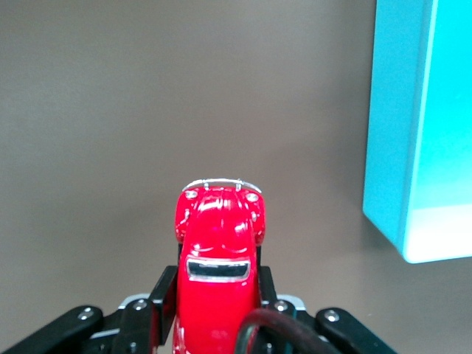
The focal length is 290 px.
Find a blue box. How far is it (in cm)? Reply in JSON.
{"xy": [402, 141], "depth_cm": 28.7}
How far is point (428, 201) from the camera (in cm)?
39.8
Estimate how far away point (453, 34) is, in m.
0.335
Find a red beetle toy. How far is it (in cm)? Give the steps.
Position in the image: (220, 213)
Opposite edges: (179, 265), (257, 267)
Size in pixels = sqrt((257 - 179)^2 + (267 - 265)^2) = 78 px
Actual size ≈ 3.4 cm
Depth = focal length * actual size / size in pixels = 290 * 3.4 / 78 = 12.6 cm
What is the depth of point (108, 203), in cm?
36.3
